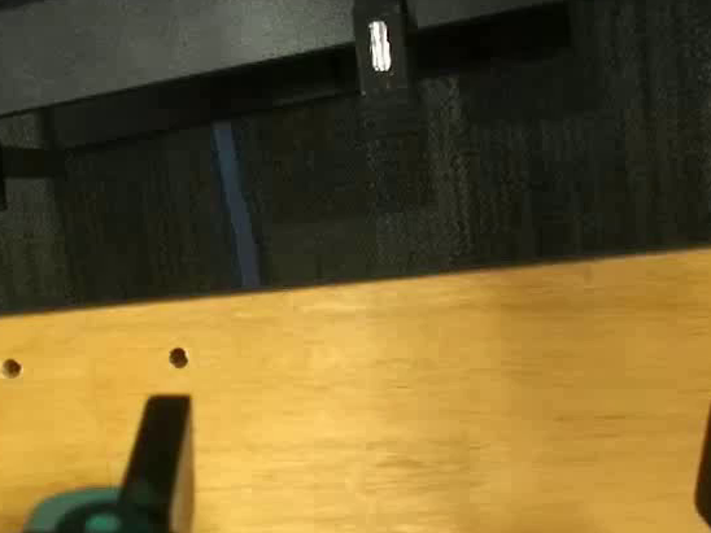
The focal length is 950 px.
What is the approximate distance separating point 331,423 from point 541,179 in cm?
86.1

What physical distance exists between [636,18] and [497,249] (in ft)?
1.056

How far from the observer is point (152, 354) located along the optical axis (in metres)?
0.424

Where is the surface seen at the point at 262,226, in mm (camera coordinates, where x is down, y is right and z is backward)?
(-52, -122, -1238)

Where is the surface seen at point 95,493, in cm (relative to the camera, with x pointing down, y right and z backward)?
(10.4, -11.9, -42.2)

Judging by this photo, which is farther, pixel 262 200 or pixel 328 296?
pixel 262 200

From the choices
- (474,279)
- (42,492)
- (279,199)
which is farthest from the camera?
(279,199)

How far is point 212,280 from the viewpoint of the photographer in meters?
1.249

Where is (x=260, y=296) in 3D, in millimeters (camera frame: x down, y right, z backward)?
(13, -43, -418)

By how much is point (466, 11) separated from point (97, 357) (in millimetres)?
219

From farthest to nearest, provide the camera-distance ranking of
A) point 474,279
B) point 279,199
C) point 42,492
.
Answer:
1. point 279,199
2. point 42,492
3. point 474,279

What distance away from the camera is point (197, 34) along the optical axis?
412 mm

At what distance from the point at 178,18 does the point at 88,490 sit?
218 mm

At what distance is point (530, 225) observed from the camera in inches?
48.44

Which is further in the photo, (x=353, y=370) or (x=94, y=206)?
(x=94, y=206)

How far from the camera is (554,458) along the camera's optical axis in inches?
16.22

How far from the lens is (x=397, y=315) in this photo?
0.413 meters

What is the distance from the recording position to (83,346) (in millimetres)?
427

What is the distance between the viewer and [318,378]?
0.418m

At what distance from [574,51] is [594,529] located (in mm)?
902

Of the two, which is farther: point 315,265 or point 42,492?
point 315,265

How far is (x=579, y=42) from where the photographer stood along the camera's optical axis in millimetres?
1216

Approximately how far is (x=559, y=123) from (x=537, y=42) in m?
0.103
